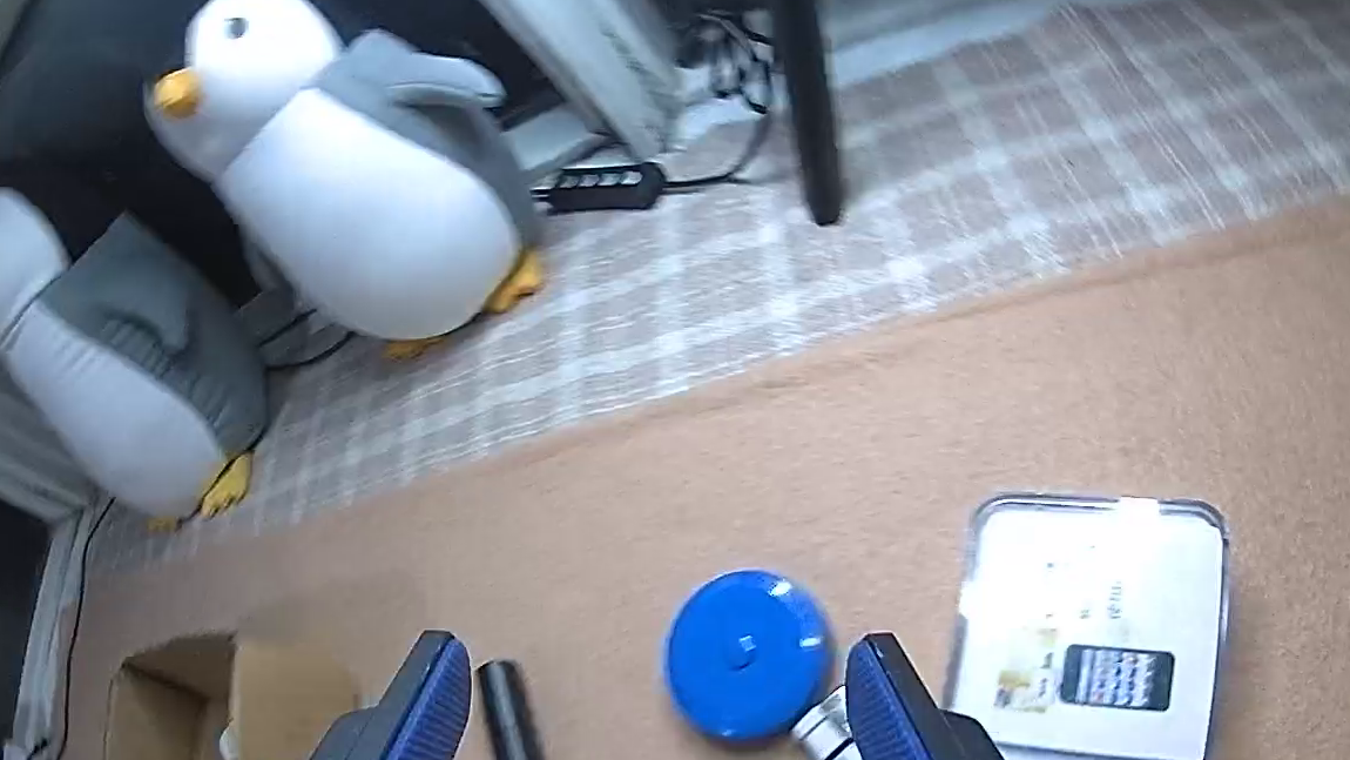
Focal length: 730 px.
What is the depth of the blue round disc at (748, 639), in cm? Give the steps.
Real size ≈ 5.0 cm
Opposite edges: (748, 570), (748, 740)
Apparent size = 740 − 570 = 170 px
Distance from the camera = focal length × real size ÷ apparent size = 730 × 5.0 ÷ 170 = 21.5 cm
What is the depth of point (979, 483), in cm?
20.2
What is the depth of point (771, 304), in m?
0.27
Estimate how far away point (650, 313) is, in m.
0.30
